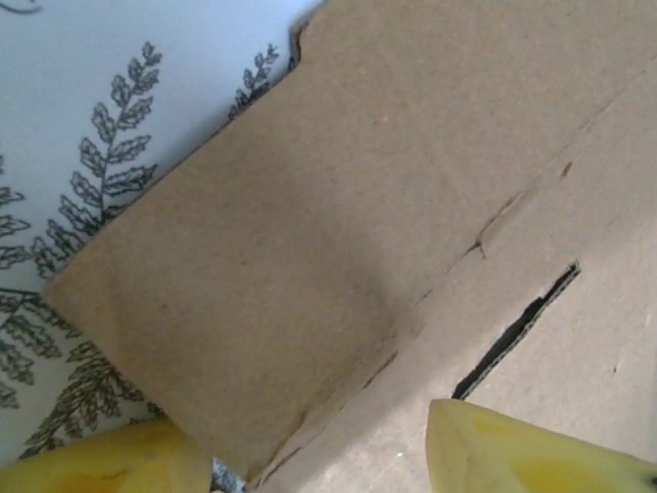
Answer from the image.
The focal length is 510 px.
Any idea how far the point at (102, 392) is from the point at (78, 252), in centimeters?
2.4
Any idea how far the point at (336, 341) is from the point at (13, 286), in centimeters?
5.4
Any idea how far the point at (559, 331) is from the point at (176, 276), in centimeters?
14.2
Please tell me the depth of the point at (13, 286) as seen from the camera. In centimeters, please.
6.2
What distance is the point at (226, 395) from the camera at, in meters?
0.083
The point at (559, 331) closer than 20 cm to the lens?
yes
